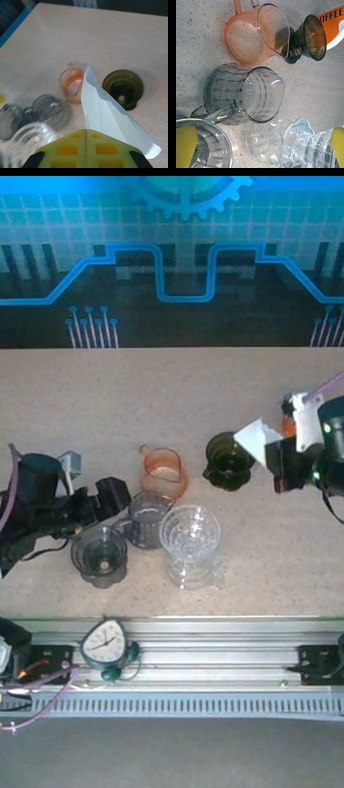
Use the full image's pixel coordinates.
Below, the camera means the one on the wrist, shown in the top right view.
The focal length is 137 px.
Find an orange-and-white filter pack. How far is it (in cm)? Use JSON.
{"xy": [337, 24], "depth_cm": 40.9}
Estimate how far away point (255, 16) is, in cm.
19.3
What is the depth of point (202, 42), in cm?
22.6
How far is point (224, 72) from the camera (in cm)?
20.7
